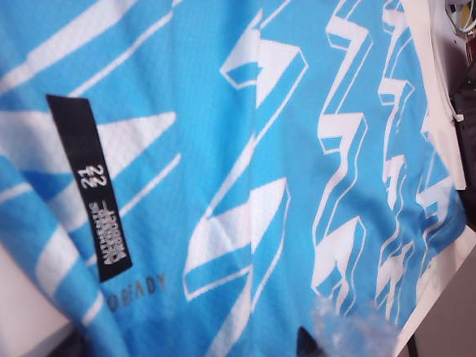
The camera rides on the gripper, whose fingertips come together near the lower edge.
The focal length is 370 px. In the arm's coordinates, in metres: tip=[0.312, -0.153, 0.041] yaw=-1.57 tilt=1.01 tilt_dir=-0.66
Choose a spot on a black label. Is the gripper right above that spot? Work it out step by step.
Black label: pixel (90, 187)
Where the gripper would land: (151, 335)
Offset right in the image ≈ -0.025 m
Offset up in the image ≈ 0.038 m
Image right, in the arm's axes = (cos(yaw), sin(yaw)) = (cos(-1.57), sin(-1.57)) = (0.001, -1.000)
Image up, in the arm's axes = (-sin(yaw), cos(yaw)) = (1.000, 0.001)
Move = offset right * image right + offset up * image up = -0.025 * (0.001, -1.000) + 0.038 * (1.000, 0.001) = (0.038, 0.025) m
Target = tip + move = (0.312, -0.153) + (0.038, 0.025) = (0.350, -0.128) m
Length of the move = sqrt(0.038^2 + 0.025^2) = 0.045 m
Lined up (within 0.02 m)? 0.045 >= 0.02, so no
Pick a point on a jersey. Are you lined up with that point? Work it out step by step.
Jersey: pixel (224, 162)
Where the gripper would land: (151, 335)
Offset right in the image ≈ 0.020 m
Offset up in the image ≈ 0.056 m
Image right, in the arm's axes = (cos(yaw), sin(yaw)) = (cos(-1.57), sin(-1.57)) = (0.001, -1.000)
Image up, in the arm's axes = (-sin(yaw), cos(yaw)) = (1.000, 0.001)
Move = offset right * image right + offset up * image up = 0.020 * (0.001, -1.000) + 0.056 * (1.000, 0.001) = (0.056, -0.020) m
Target = tip + move = (0.312, -0.153) + (0.056, -0.020) = (0.368, -0.173) m
Length of the move = sqrt(0.056^2 + (-0.020)^2) = 0.059 m
Lined up (within 0.02 m)? 0.059 >= 0.02, so no
